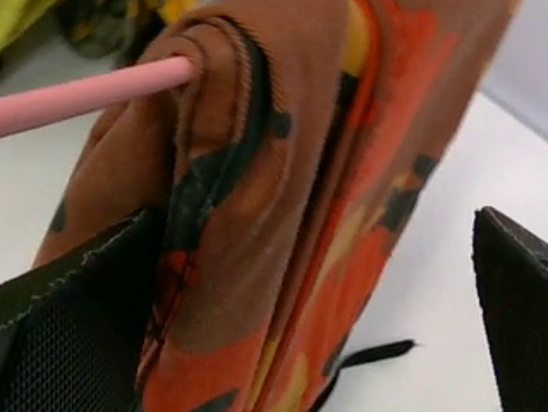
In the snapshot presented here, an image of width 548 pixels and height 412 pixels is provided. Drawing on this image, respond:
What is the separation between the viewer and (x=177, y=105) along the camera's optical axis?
0.125 metres

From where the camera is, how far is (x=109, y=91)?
111 millimetres

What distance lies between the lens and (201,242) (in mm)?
134

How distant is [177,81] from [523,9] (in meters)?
0.519

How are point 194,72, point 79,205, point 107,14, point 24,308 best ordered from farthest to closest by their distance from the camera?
1. point 107,14
2. point 79,205
3. point 194,72
4. point 24,308

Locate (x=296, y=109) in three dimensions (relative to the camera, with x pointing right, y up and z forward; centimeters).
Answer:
(0.4, 1.9, 12.8)

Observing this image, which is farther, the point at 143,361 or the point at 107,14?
the point at 107,14

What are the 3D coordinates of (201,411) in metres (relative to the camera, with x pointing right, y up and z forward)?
(-0.016, -0.046, 0.158)

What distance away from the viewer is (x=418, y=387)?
1.424 ft

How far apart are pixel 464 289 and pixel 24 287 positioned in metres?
0.419

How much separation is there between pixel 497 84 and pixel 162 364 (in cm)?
54.7

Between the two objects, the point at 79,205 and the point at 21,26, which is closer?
the point at 79,205

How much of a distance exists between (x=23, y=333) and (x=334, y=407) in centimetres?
34.8

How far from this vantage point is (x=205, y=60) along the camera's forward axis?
11.9 cm

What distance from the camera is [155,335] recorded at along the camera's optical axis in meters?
0.145

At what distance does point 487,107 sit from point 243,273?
50.6 centimetres

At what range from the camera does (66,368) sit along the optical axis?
103 mm

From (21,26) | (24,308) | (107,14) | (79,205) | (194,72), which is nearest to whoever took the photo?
(24,308)

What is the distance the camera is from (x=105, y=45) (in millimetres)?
497

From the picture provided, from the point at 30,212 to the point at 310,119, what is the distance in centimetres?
34.0

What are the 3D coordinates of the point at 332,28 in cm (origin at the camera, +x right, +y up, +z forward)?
(1.2, 3.6, 13.4)

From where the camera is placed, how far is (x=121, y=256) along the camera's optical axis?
0.416ft

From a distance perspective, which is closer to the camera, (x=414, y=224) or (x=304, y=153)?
(x=304, y=153)
